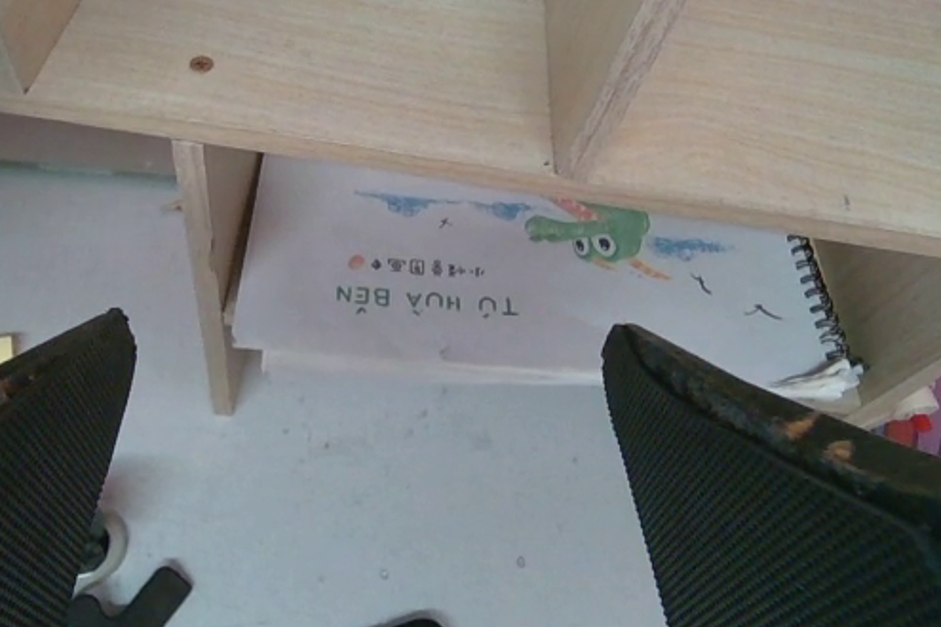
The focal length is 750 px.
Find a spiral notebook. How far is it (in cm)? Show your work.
Location: (381, 272)
Edge pixels: (246, 260), (839, 329)
Size in pixels = sqrt((839 - 246)^2 + (329 - 260)^2) = 597 px
Actual size: about 28.6 cm
Depth = focal length * actual size / size in pixels = 750 * 28.6 / 597 = 35.9 cm
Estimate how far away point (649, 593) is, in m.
0.42
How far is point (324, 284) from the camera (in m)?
0.35
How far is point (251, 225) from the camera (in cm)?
36.1
